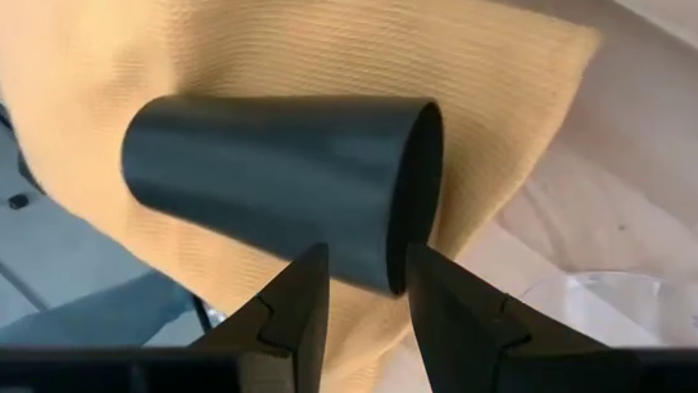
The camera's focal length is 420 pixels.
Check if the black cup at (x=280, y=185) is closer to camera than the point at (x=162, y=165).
Yes.

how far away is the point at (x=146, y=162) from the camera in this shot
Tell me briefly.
Roughly 174mm.

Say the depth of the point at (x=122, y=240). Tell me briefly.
Approximately 247mm.

